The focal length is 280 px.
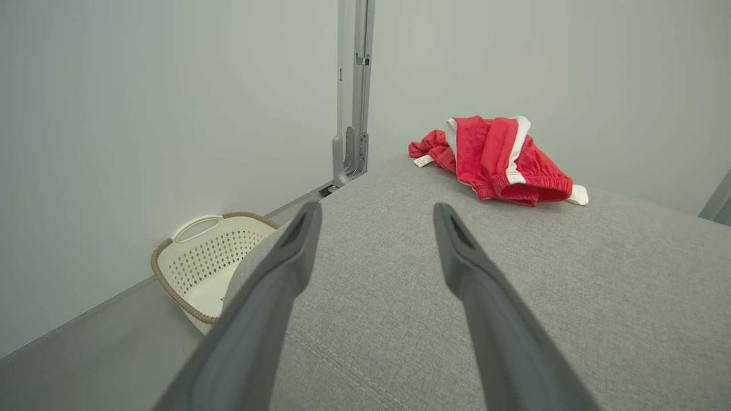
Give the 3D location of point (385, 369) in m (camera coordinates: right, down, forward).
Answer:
(0.016, 0.137, 0.218)

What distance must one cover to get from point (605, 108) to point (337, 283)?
2.472ft

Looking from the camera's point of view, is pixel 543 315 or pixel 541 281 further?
pixel 541 281

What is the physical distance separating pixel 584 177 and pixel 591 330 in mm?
638

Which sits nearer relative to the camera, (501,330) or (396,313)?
(501,330)

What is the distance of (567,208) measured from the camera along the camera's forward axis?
1.247 feet

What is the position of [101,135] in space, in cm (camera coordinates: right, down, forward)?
(-44.6, -10.3, 45.5)

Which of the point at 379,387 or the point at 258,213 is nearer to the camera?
the point at 379,387

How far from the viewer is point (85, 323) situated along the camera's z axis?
0.55 m

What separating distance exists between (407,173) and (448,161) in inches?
2.78

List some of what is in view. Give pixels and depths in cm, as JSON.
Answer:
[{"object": "table", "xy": [365, 274], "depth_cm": 28.7}, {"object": "garment", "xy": [497, 159], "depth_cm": 37.1}]

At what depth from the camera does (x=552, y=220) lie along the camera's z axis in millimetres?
352

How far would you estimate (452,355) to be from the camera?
22.0cm

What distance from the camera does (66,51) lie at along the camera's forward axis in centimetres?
38.7

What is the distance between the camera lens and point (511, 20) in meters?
0.68

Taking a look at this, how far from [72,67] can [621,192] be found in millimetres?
1137

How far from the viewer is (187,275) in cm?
63.6

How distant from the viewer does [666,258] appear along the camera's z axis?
0.964ft
